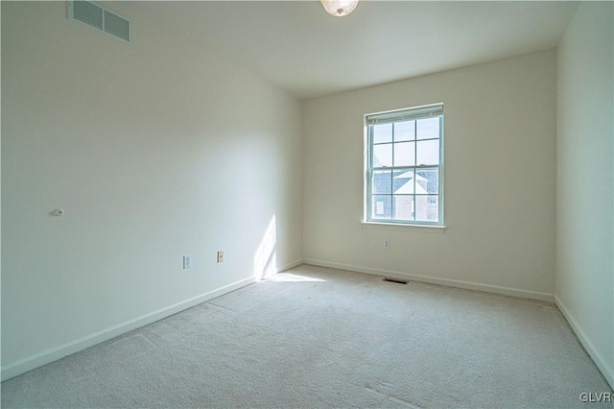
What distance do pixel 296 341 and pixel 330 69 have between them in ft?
9.44

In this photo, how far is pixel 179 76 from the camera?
2.73m

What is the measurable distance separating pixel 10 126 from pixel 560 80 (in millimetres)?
4345

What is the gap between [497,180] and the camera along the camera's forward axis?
3211 millimetres

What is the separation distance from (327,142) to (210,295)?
103 inches

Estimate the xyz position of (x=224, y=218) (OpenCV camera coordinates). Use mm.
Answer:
(-907, 152, 3221)

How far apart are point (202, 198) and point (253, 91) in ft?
5.01

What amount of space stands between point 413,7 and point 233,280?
3108 millimetres

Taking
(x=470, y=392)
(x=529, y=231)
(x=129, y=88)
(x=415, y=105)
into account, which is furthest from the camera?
(x=415, y=105)

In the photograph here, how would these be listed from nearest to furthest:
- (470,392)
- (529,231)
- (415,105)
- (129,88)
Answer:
1. (470,392)
2. (129,88)
3. (529,231)
4. (415,105)

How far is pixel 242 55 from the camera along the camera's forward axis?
3076 mm

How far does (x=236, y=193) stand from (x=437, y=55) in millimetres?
2618

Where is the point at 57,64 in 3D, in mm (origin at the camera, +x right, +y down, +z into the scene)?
(-1654, -924, 1950)

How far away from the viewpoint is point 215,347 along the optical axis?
6.94ft

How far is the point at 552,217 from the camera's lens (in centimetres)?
296

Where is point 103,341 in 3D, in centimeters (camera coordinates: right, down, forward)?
(-151, 101, 218)

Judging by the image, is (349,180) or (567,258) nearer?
(567,258)

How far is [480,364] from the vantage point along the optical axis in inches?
75.0

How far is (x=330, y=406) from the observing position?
1533 millimetres

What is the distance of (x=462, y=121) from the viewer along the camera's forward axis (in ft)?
11.1

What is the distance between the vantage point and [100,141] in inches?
85.4

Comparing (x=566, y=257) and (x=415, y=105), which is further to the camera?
(x=415, y=105)

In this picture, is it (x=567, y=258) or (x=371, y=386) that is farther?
(x=567, y=258)
